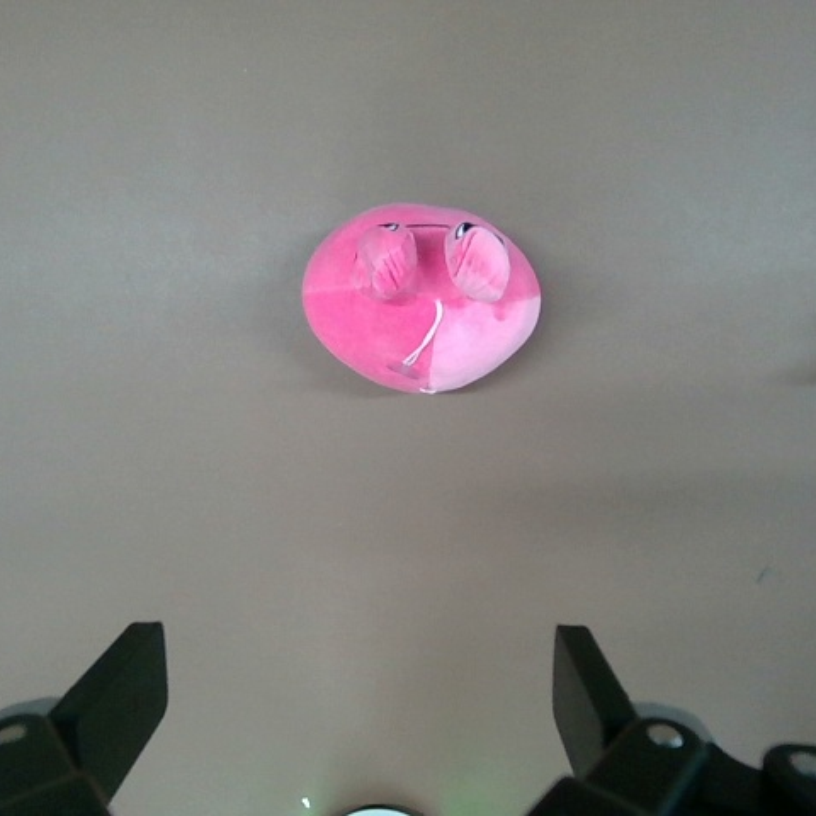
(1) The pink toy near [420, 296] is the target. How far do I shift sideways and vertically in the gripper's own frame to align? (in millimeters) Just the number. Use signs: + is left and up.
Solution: [-23, 119]
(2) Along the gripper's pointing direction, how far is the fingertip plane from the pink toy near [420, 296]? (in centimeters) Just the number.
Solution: 31.4
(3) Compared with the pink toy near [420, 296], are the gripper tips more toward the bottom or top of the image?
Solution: bottom
